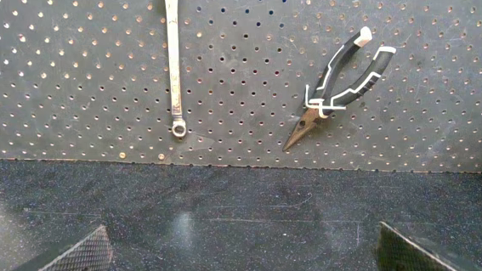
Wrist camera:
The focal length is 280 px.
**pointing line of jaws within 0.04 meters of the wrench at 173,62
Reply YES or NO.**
NO

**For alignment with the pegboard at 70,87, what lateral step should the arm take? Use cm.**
21 centimeters left

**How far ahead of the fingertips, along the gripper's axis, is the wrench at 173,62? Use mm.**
Around 243 millimeters

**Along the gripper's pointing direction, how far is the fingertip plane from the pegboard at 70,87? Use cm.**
Around 24 centimeters

